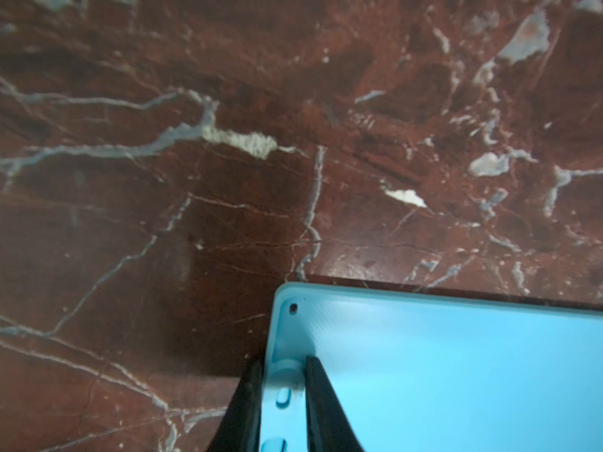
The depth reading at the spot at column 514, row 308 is 10.5 centimeters.
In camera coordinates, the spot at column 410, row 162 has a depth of 8.1 centimeters.
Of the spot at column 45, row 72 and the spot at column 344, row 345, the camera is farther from the spot at column 344, row 345.
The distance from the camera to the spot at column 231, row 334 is 9.0 centimeters.
